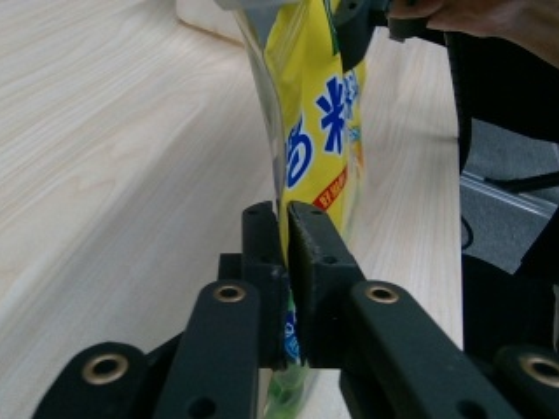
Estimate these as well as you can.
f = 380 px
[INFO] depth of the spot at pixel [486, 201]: 1315 mm
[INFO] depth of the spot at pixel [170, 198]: 245 mm
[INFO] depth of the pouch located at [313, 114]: 123 mm
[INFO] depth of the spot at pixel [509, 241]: 1209 mm
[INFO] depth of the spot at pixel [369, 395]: 70 mm
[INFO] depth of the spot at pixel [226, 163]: 281 mm
